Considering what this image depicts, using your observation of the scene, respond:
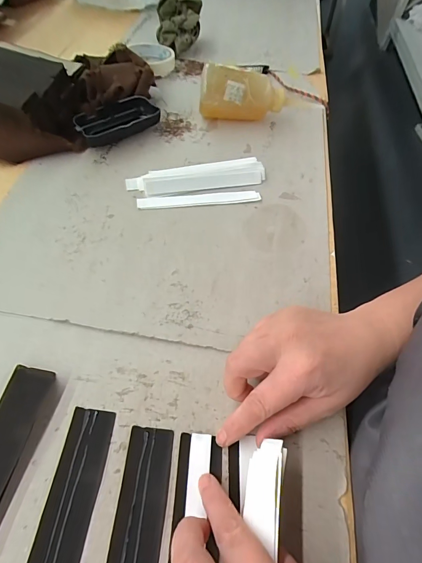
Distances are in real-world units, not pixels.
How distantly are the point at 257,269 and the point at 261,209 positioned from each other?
89 mm

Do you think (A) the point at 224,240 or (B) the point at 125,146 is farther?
(B) the point at 125,146

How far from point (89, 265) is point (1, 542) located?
22.0 centimetres

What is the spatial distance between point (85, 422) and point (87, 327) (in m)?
0.079

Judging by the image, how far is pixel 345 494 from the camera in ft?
0.764

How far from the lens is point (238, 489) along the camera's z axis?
0.231m

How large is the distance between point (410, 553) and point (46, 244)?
36.2 cm

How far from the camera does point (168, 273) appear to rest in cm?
33.2

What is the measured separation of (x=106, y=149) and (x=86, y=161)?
0.032 meters

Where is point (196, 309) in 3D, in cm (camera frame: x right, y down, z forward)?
(-1.4, 2.7, 31.0)

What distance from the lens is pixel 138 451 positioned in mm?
243

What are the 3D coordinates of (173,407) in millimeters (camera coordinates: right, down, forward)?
(-30, 100, 261)

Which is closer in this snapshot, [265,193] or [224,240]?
[224,240]

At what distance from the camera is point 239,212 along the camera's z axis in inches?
15.25

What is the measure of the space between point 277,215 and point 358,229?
175.5 cm

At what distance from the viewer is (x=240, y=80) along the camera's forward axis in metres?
0.441

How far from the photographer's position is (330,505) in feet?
0.750

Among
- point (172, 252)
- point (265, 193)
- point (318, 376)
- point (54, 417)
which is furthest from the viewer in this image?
point (265, 193)

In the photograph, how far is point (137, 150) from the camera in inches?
17.21

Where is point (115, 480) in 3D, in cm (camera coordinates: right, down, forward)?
(-6.7, 14.0, 23.2)

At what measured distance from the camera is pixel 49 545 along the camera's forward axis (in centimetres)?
21.1

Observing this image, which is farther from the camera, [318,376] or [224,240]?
[224,240]

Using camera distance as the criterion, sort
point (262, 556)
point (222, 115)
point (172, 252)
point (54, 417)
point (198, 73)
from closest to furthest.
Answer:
1. point (262, 556)
2. point (54, 417)
3. point (172, 252)
4. point (222, 115)
5. point (198, 73)
